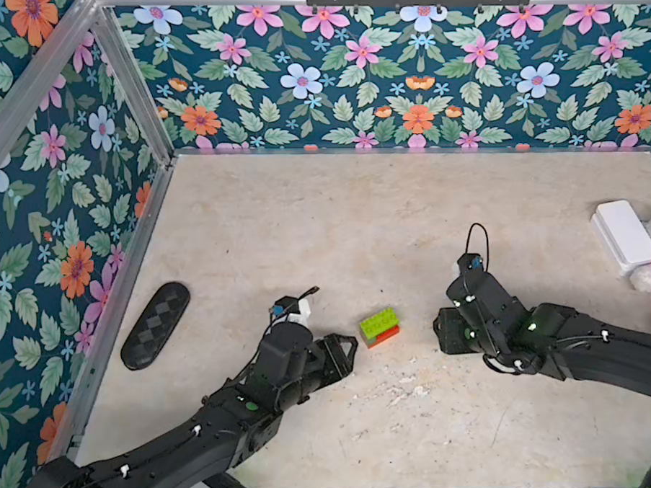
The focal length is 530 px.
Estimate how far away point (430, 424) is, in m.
0.847
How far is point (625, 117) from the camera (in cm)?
119.2
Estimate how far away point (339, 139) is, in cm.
123.6
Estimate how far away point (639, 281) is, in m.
0.961
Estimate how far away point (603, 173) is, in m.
1.190
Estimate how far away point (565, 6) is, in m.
0.986
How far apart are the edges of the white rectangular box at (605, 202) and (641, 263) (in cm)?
13.7
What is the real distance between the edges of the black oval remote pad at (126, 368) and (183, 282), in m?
0.168
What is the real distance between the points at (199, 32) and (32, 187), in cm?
40.6
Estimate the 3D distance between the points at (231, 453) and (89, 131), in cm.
68.8
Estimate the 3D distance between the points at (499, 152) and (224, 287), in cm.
68.6
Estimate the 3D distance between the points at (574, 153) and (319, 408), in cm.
80.2
